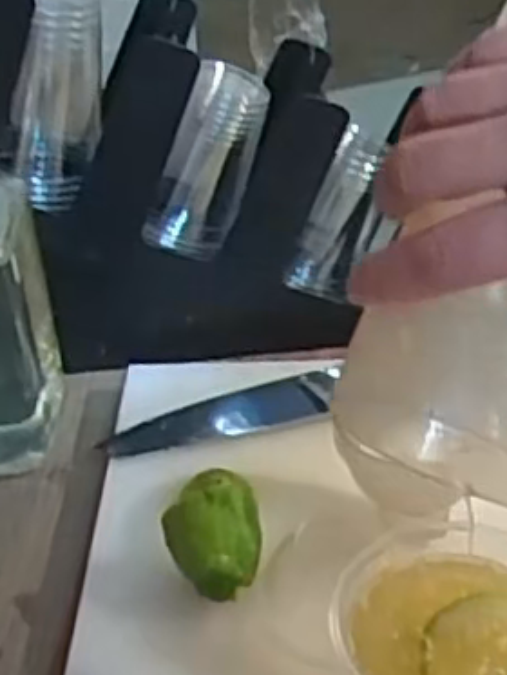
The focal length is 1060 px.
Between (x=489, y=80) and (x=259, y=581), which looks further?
(x=259, y=581)

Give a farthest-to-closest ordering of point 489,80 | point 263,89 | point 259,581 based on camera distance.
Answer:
point 263,89
point 259,581
point 489,80

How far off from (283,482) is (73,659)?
157 mm

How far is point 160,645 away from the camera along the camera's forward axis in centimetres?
55.1

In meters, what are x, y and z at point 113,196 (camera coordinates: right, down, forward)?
(-0.093, -0.094, 0.705)

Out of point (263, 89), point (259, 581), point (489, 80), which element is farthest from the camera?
point (263, 89)

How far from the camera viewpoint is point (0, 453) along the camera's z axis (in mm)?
696

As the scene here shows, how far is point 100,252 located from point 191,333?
0.089 m

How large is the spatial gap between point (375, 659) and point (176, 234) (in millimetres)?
381

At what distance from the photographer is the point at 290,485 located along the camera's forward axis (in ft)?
2.077

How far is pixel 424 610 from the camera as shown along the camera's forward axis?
1.402 feet

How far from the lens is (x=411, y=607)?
0.430 metres

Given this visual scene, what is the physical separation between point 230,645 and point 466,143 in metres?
0.323

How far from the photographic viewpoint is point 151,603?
1.874 ft

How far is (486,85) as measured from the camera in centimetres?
31.6

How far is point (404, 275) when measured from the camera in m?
0.305

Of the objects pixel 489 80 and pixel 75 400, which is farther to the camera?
pixel 75 400

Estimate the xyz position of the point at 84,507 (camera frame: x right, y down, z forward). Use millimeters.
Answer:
(-104, 104, 669)

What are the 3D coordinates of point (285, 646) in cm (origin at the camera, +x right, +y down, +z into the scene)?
(1.6, 15.2, 53.2)

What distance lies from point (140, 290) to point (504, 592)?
0.389m

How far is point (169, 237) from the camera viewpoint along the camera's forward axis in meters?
0.722

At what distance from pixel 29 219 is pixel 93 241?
0.044 m
